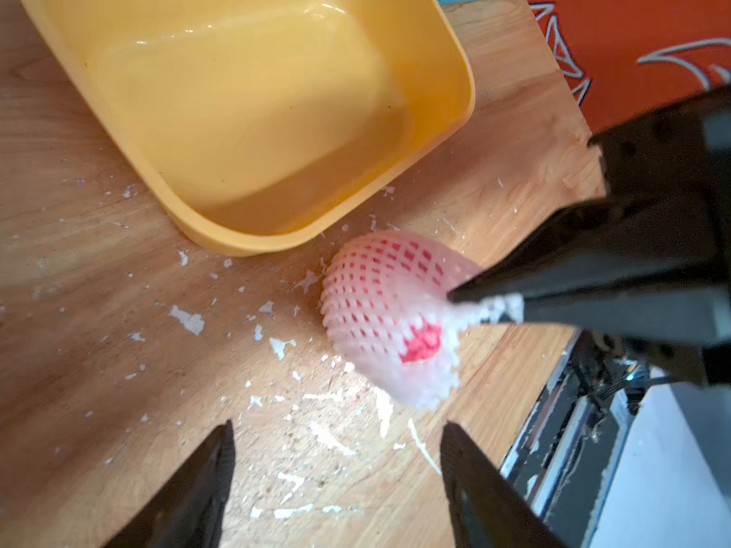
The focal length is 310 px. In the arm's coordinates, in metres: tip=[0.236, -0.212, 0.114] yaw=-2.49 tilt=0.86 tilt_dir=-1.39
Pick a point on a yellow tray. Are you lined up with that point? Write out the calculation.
Yellow tray: pixel (267, 107)
Spot straight below the gripper: (259, 401)
Offset right in the image ~ -0.008 m, ignoring height (the point only appears right of the landing spot because of the viewpoint)
Offset up in the image ~ 0.182 m
Image right, in the arm's axes = (cos(yaw), sin(yaw)) = (cos(-2.49), sin(-2.49)) = (-0.795, -0.606)
Image up, in the arm's axes = (-sin(yaw), cos(yaw)) = (0.606, -0.795)
Move = offset right * image right + offset up * image up = -0.008 * (-0.795, -0.606) + 0.182 * (0.606, -0.795) = (0.117, -0.140) m
Target = tip + move = (0.236, -0.212) + (0.117, -0.140) = (0.353, -0.352) m
Distance to move = sqrt(0.117**2 + (-0.140)**2) = 0.182 m
Lined up (within 0.02 m)? 0.182 >= 0.02, so no
